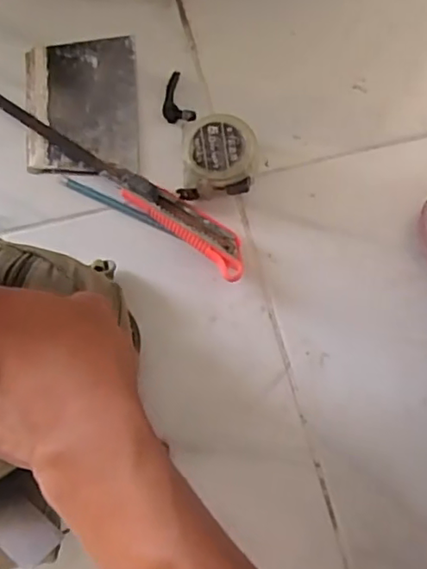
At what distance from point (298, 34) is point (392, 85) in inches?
4.05

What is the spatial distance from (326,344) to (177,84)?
26.3 cm

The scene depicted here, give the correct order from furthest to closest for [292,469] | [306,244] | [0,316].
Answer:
[306,244], [292,469], [0,316]

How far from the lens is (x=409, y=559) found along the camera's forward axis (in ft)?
1.41

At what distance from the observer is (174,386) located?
45.5 centimetres

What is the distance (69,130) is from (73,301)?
248 mm

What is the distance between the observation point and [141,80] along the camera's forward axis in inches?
20.84

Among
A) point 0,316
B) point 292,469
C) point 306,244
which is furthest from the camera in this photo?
point 306,244

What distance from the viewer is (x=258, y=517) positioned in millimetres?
438

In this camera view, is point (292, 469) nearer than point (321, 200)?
Yes

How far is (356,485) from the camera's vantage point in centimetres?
44.4

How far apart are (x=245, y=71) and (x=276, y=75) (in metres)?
0.03

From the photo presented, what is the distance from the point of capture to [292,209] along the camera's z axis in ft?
1.65

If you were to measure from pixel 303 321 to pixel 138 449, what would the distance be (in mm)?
247

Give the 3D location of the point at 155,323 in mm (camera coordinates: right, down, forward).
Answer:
(-45, 30, 467)

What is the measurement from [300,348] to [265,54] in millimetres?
276

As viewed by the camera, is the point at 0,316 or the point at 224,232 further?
the point at 224,232

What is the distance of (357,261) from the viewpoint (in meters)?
0.49

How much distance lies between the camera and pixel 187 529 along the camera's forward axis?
9.44 inches

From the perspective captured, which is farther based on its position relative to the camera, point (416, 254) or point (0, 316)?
point (416, 254)

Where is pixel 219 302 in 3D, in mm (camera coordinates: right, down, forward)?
(5, 14, 478)

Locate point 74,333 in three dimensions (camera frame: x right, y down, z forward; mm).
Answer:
(-67, 23, 290)

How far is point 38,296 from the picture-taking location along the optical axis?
31.2 cm
